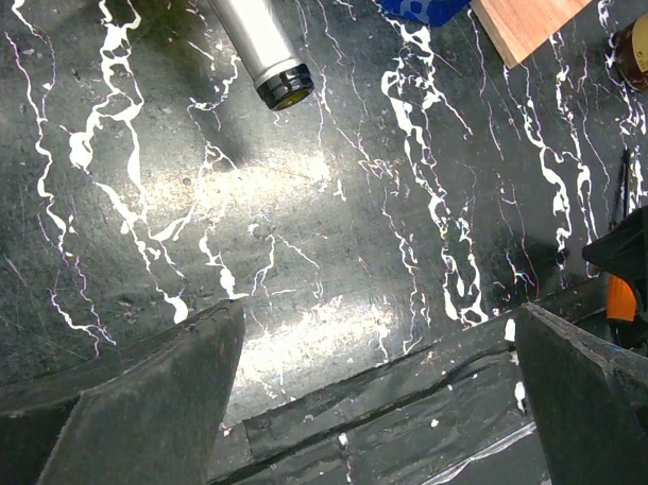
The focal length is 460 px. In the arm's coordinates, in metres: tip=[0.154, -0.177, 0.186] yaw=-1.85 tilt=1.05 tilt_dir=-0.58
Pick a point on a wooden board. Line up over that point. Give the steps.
Wooden board: pixel (519, 21)
Where the gripper would land: (257, 307)
Gap right in the image ≈ 0.218 m
Gap up in the image ≈ 0.255 m
Image right, in the arm's axes = (cos(yaw), sin(yaw)) = (cos(-1.85), sin(-1.85)) = (-0.276, -0.961)
Image up, in the arm's axes = (-sin(yaw), cos(yaw)) = (0.961, -0.276)
Move = gap right * image right + gap up * image up = 0.218 * (-0.276, -0.961) + 0.255 * (0.961, -0.276) = (0.185, -0.280) m
New position = tip + move = (0.154, -0.177) + (0.185, -0.280) = (0.339, -0.457) m
Length of the move = sqrt(0.185^2 + (-0.280)^2) = 0.336 m
Lined up to begin with (within 0.02 m)? 0.336 >= 0.02, so no
